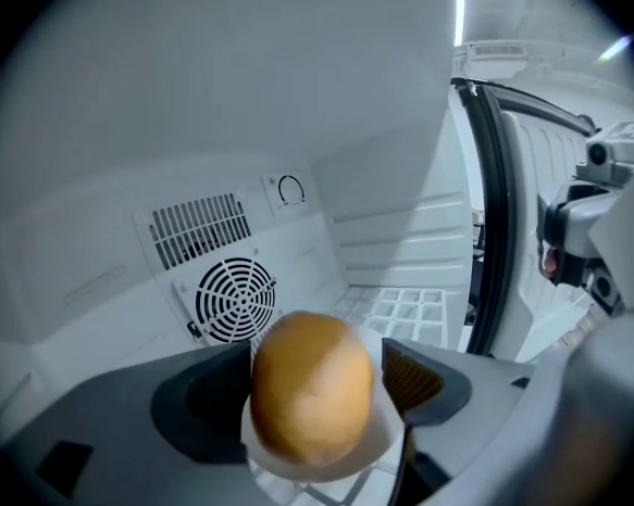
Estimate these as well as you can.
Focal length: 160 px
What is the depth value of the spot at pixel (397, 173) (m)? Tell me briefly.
I'd estimate 0.180 metres.
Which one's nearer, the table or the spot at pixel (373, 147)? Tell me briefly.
I'd need a view that shows the table, and this one doesn't.
